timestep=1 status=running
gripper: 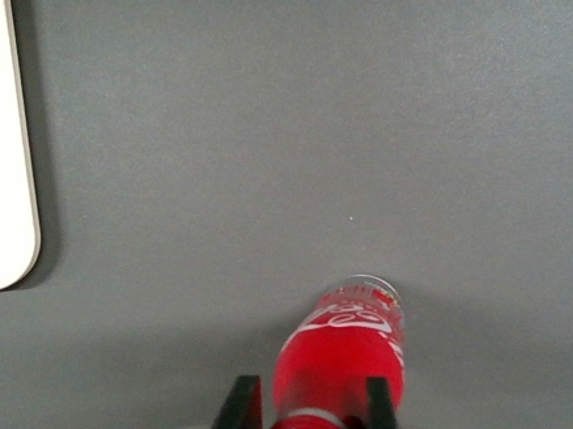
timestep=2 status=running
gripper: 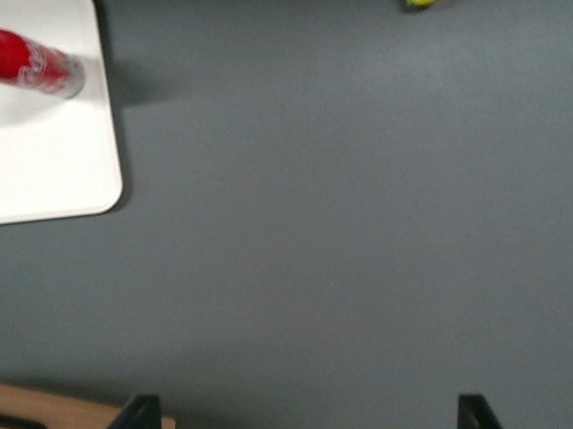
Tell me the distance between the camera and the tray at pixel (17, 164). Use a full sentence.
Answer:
Relative to the camera, the tray at pixel (17, 164) sits at a depth of 0.616 meters.
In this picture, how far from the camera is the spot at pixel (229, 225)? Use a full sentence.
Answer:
Seen from the camera, the spot at pixel (229, 225) lies at a depth of 0.606 meters.
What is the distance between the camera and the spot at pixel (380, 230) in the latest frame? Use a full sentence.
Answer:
The spot at pixel (380, 230) in the latest frame lies at roughly 0.593 meters from the camera.
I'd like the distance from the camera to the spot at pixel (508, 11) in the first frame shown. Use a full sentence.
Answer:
The estimated depth of the spot at pixel (508, 11) in the first frame shown from the camera is 0.274 meters.
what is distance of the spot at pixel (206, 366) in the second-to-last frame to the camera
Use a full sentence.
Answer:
The z-distance from the camera to the spot at pixel (206, 366) in the second-to-last frame is 0.312 meters.
